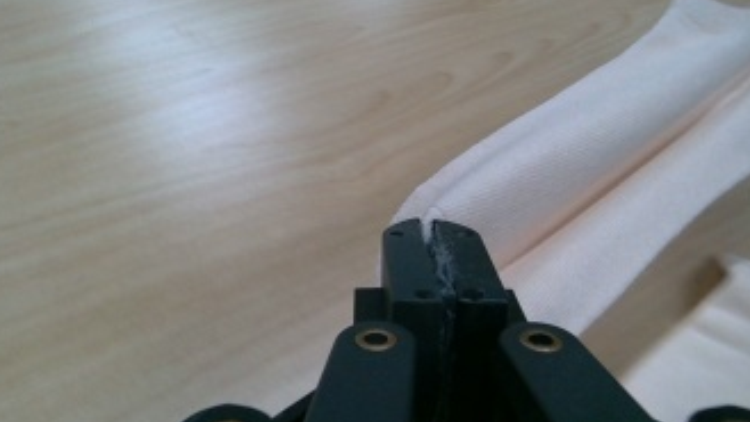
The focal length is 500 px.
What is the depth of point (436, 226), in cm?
11.0
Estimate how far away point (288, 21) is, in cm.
29.6
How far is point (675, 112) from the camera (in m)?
0.161
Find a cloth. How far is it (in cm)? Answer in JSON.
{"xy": [577, 190], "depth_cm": 14.0}
